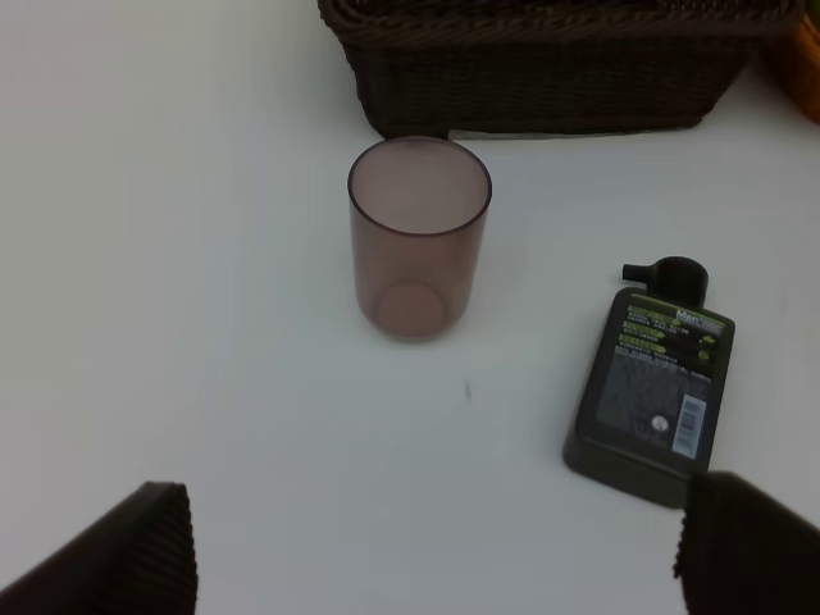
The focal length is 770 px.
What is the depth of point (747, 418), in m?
0.420
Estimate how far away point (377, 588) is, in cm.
36.1
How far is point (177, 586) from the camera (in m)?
0.114
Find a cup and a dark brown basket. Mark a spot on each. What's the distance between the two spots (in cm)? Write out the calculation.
Cup: at (419, 191), depth ≈ 41.3 cm
Dark brown basket: at (570, 67), depth ≈ 47.5 cm
Gap across the image ≈ 12.5 cm
Depth gap = 47.5 - 41.3 = 6.2 cm
Total distance = sqrt(gap across the image^2 + depth gap^2) = sqrt(12.5^2 + 6.2^2) = 14.0 cm
